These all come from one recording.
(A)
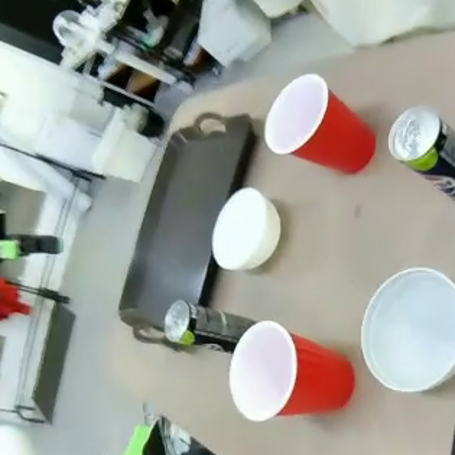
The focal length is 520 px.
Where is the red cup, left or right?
Right
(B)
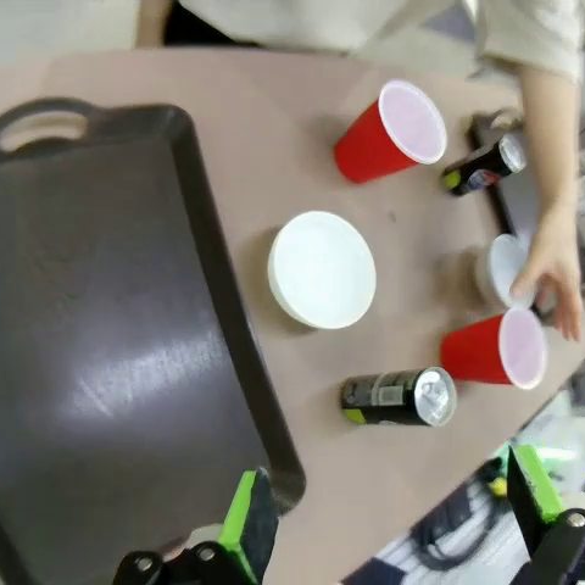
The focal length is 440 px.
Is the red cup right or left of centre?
Right
